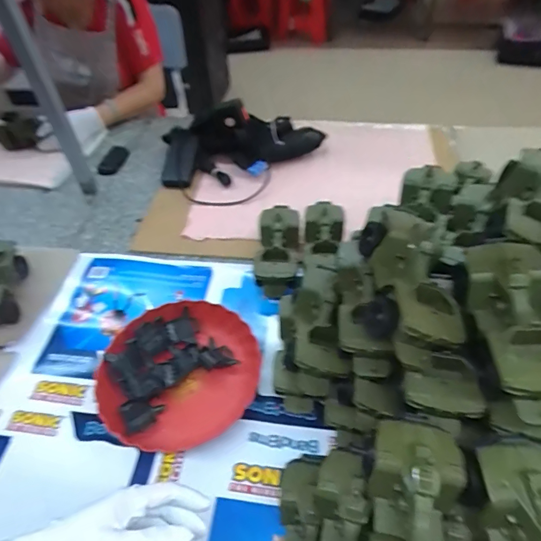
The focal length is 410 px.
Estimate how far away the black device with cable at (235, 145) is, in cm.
100.5
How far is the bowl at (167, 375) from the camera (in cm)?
63.6
